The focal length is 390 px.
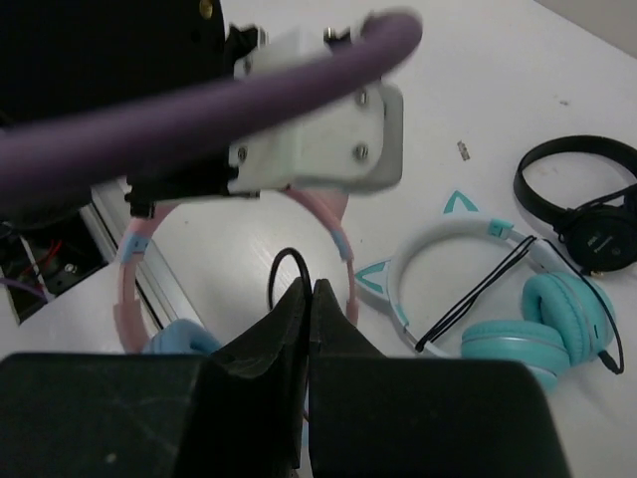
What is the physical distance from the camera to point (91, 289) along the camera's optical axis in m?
0.449

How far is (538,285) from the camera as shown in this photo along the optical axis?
367 mm

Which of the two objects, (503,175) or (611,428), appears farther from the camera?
(503,175)

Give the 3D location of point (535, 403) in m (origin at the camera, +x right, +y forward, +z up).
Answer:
(0.017, 0.031, -0.014)

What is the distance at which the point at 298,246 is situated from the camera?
0.462 meters

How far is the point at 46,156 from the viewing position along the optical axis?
6.5 cm

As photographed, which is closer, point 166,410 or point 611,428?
point 166,410

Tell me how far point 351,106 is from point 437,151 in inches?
15.94

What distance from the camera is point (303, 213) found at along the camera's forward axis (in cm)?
48.0

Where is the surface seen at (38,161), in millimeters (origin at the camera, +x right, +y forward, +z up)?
(-49, 65, 12)

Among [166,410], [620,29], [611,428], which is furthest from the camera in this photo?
[620,29]

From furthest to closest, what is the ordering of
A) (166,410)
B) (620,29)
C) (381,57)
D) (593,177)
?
(620,29) → (593,177) → (381,57) → (166,410)

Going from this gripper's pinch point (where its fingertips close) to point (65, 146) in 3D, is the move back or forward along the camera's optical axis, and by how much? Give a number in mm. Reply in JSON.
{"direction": "back", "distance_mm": 82}

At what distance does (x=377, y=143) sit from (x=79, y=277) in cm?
45.2

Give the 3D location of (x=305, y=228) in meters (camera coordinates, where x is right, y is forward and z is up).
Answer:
(-0.027, 0.471, 0.009)

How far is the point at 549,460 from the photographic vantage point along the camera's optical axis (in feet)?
0.094

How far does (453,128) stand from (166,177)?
436mm

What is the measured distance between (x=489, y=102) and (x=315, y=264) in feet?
1.108

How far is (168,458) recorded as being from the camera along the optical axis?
0.029m

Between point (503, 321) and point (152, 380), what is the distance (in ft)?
1.175

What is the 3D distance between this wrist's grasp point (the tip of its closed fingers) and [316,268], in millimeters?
299

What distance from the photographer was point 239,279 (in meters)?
0.448

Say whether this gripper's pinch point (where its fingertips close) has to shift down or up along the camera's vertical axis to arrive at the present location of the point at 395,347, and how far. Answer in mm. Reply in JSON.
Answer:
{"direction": "down", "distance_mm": 95}

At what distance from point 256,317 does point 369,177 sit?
12.77 inches

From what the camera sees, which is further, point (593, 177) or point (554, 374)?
point (593, 177)

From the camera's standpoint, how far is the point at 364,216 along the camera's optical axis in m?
0.473

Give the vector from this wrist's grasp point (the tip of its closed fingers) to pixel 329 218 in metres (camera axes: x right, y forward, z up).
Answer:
(0.008, 0.125, 0.031)
